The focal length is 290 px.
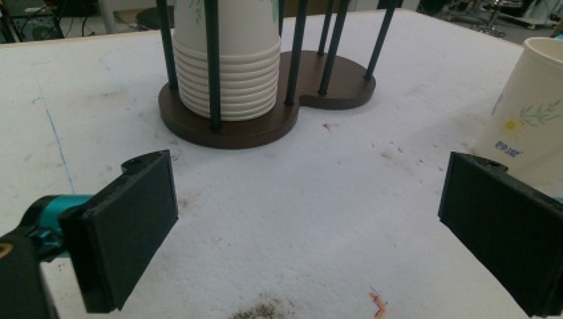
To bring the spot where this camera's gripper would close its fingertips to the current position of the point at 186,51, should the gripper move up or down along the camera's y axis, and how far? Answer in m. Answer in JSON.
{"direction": "up", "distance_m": 0.072}

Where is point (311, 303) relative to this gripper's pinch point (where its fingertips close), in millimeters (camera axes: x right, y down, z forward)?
(3, 53, 8)

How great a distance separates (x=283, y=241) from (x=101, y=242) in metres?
0.096

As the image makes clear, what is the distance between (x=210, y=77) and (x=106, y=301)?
13.0 cm

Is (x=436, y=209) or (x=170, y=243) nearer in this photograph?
(x=170, y=243)

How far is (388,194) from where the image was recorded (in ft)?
0.580

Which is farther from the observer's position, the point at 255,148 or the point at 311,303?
the point at 255,148

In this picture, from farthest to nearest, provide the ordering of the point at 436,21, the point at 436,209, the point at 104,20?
the point at 104,20 → the point at 436,21 → the point at 436,209

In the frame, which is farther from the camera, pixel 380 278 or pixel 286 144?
pixel 286 144

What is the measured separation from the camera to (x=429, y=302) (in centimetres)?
12.8

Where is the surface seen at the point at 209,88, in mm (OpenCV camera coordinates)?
(-43, -42, 171)

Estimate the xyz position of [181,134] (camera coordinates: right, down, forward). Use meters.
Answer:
(-0.068, -0.016, 0.194)

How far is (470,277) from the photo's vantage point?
0.140 m

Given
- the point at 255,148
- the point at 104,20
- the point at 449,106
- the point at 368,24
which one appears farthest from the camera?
the point at 104,20

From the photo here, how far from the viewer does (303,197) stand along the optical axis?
6.59 inches

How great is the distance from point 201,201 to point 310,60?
203 millimetres

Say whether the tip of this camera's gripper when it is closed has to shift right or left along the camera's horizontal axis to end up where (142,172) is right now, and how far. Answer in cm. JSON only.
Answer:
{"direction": "left", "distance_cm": 4.7}

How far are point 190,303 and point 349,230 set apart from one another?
0.277ft

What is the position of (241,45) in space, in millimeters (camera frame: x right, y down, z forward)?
(-24, -66, 168)

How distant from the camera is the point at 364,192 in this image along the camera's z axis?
17.6cm

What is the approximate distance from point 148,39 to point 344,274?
12.80 inches

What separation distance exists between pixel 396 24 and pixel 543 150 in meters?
0.409

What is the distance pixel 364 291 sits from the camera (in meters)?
0.128

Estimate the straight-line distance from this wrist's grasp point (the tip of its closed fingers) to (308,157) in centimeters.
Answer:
8.3

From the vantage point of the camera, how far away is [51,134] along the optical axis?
184 millimetres

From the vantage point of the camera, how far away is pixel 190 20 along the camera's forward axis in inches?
6.40

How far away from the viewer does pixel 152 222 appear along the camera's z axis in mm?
81
